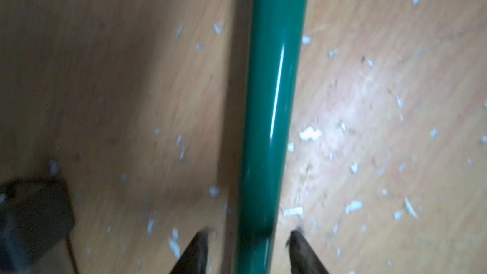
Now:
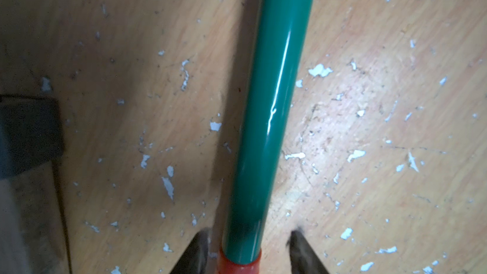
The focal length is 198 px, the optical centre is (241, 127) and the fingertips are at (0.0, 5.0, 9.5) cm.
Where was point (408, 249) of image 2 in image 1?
out of view
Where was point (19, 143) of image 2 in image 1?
[34, 235]
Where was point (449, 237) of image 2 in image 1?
out of view
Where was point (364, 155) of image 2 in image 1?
[361, 206]
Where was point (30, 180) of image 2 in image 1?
[46, 262]
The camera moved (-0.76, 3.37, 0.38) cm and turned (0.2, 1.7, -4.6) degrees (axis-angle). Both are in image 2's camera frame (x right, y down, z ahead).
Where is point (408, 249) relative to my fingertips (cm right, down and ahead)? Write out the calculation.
In image 1: out of view, so can't triangulate
Depth ≈ 12.9 cm
Right of the camera ≈ 10.9 cm
Down from the camera ≈ 7.5 cm
Offset = (right, down, depth) − fingertips = (10.9, 7.5, 12.9) − (0.0, 5.0, 9.5) = (10.9, 2.5, 3.4) cm
Between the fingers? no
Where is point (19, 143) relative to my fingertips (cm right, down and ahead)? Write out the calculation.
In image 1: (34, 235)
Lens distortion: small, but non-square pixels can throw off triangulation
Depth ≈ 8.7 cm
Right of the camera = (x − centre x) × depth / focal length = (19 − 241) × 8.7 / 198 = -9.8 cm
Down from the camera = (y − centre y) × depth / focal length = (143 − 127) × 8.7 / 198 = 0.7 cm
Offset = (right, down, depth) − fingertips = (-9.8, 0.7, 8.7) − (0.0, 5.0, 9.5) = (-9.8, -4.3, -0.8) cm
Between the fingers? no
